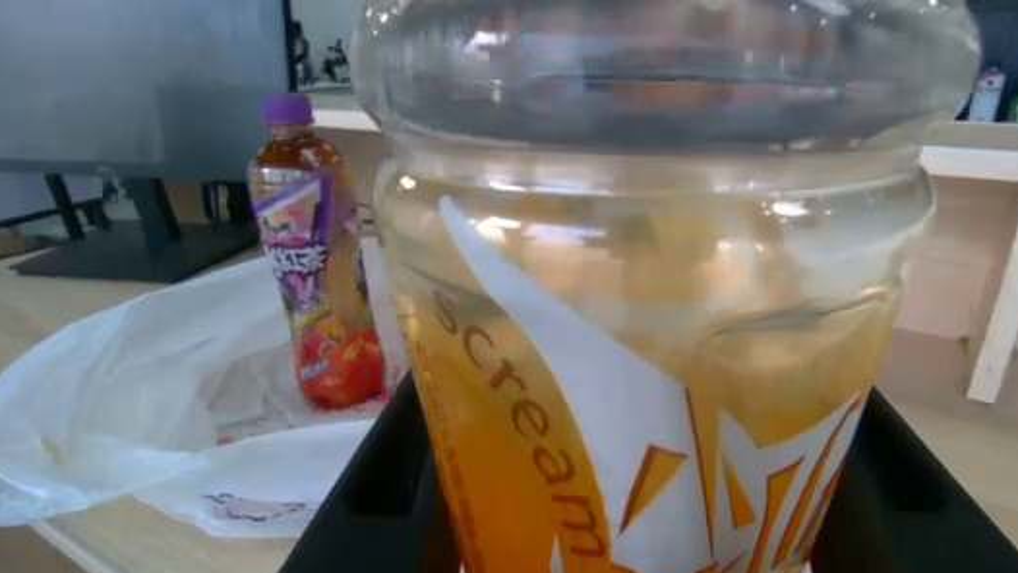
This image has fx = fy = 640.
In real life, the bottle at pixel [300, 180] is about 21.2 cm long.
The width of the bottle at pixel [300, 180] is 5.8 cm.
